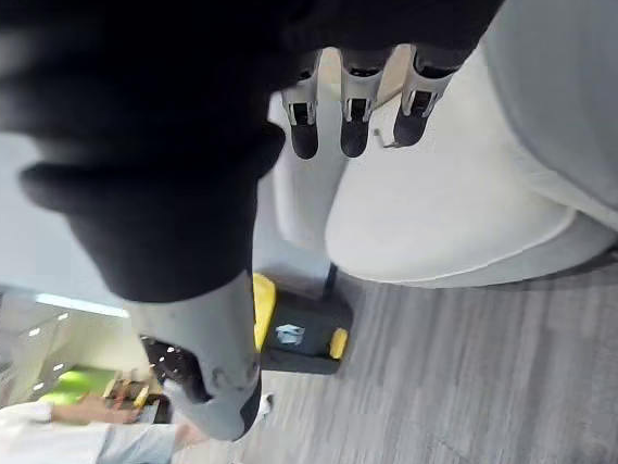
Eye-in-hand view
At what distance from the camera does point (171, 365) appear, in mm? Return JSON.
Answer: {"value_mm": 70}
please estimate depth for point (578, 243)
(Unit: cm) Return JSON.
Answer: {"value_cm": 39.8}
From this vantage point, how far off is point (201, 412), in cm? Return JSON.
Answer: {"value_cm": 8.0}
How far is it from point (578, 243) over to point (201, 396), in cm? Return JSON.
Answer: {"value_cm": 47.7}
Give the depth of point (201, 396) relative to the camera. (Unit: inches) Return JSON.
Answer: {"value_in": 3.0}
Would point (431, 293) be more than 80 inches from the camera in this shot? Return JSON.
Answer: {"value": false}
